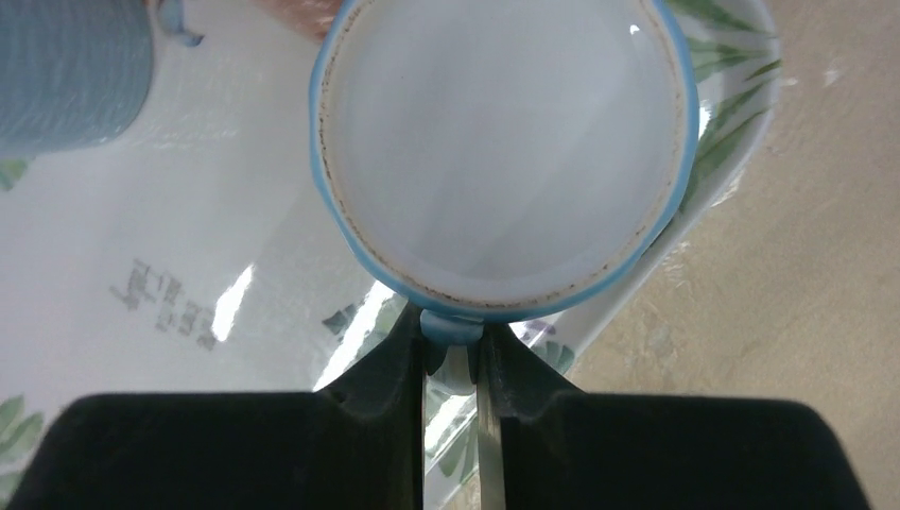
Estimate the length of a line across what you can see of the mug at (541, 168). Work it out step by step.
Physical span ~ 7.8 cm
Edges: (312, 168), (691, 168)
Span in pixels = 691 - 312 = 379 px
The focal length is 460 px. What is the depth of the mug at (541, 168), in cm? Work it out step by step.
Depth = focal length * physical span / span in pixels = 460 * 7.8 / 379 = 9.5 cm
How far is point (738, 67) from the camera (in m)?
0.159
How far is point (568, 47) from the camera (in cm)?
9.3
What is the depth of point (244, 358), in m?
0.223
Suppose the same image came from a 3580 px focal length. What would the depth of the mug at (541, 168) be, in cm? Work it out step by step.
Depth = focal length * physical span / span in pixels = 3580 * 7.8 / 379 = 73.7 cm
